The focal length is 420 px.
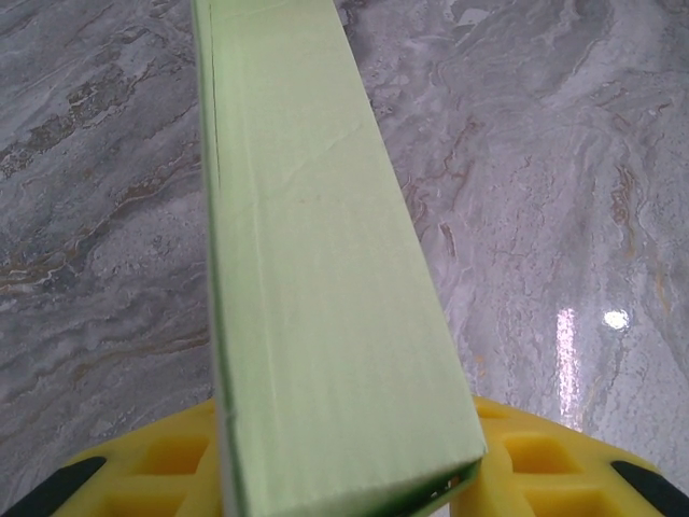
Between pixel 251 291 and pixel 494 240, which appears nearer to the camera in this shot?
pixel 251 291

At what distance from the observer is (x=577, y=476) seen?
0.058 meters

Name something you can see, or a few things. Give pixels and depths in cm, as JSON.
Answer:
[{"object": "paper box", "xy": [312, 268], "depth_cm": 7.3}, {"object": "grey marble table", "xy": [538, 194], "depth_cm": 28.7}]

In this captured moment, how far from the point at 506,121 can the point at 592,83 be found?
0.090 meters

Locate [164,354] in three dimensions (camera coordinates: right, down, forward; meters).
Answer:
(-0.103, 0.053, 0.233)

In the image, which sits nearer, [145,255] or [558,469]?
[558,469]

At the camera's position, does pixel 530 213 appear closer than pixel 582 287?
No

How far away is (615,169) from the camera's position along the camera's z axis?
0.978ft

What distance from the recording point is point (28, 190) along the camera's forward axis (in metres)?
0.284

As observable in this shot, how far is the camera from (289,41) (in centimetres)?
10.8

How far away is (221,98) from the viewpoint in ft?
0.306

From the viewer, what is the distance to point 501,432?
71 mm

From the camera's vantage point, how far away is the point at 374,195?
0.084 m

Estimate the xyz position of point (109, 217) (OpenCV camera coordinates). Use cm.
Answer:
(-15.7, -2.8, 27.5)

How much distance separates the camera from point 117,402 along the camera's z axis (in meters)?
0.221

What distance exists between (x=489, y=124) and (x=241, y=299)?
298 mm

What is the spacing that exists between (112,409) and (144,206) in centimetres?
12.9

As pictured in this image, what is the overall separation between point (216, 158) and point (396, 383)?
0.055 meters
